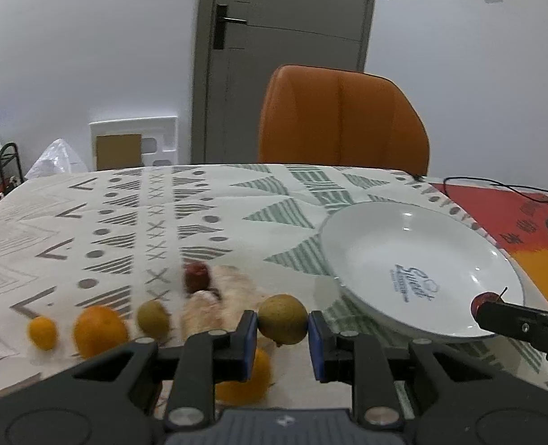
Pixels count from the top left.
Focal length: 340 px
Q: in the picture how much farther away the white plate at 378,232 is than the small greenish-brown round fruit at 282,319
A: 21.1 centimetres
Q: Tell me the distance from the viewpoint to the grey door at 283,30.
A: 149.0 centimetres
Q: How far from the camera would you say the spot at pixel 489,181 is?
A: 65.6 centimetres
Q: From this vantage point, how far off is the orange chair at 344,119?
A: 82.3 centimetres
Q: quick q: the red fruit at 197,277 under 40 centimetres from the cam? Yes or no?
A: yes
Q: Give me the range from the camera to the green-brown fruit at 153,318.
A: 22.1 centimetres
